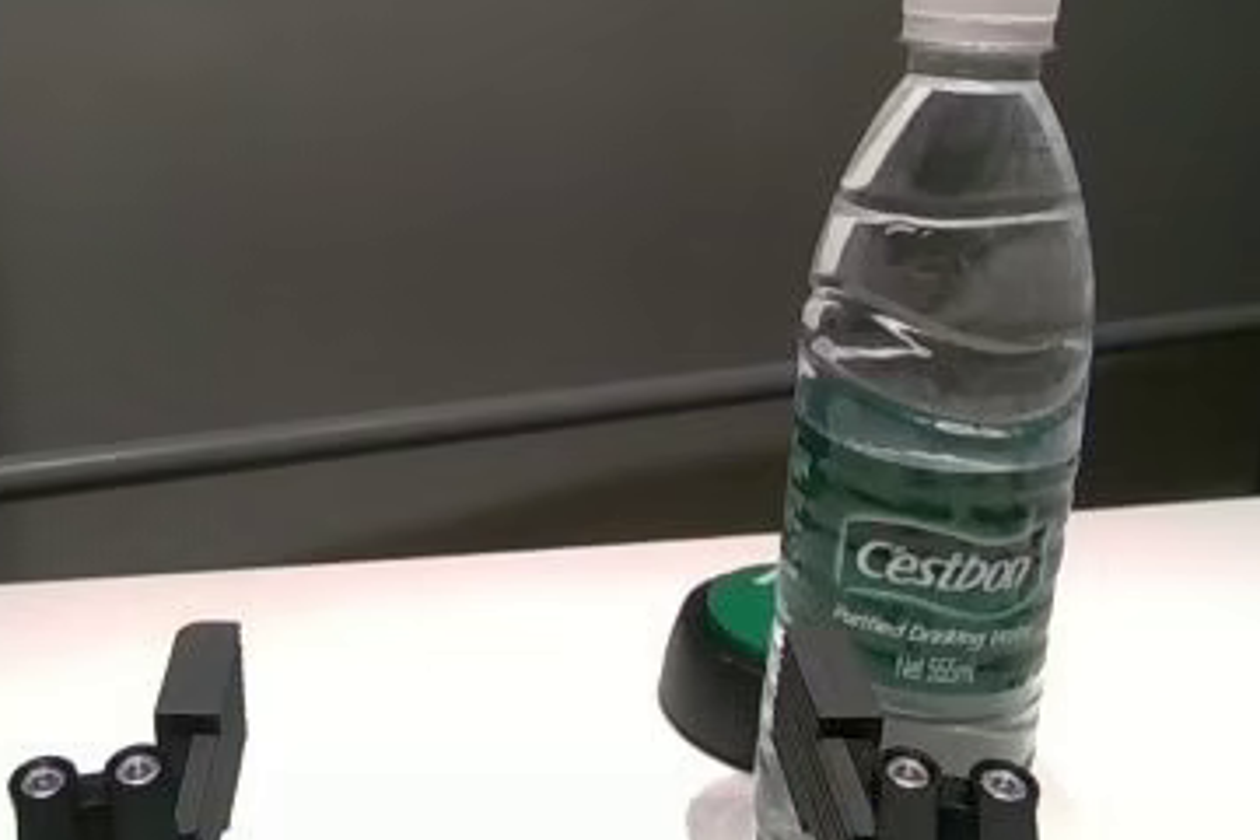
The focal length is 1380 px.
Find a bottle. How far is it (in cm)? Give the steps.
Location: (946, 313)
Edges: (799, 343), (1088, 375)
Size in the image = √((1088 − 799)² + (375 − 343)²) = 291 px
Physical size ≈ 6.1 cm
Distance = focal length × physical size / size in the image = 1380 × 6.1 / 291 = 28.9 cm
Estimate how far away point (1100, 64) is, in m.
1.182
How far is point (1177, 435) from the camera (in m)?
1.350
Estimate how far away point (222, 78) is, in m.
0.895
